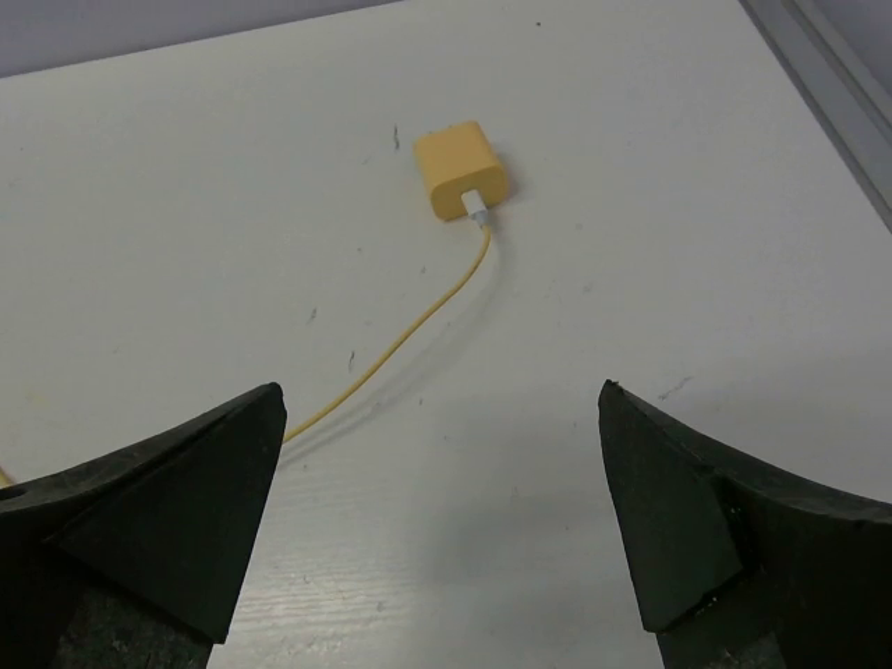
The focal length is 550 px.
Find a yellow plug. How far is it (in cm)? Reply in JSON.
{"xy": [460, 163], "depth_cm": 28.9}
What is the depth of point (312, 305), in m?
0.287
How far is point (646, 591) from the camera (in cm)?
11.1
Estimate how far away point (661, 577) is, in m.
0.102
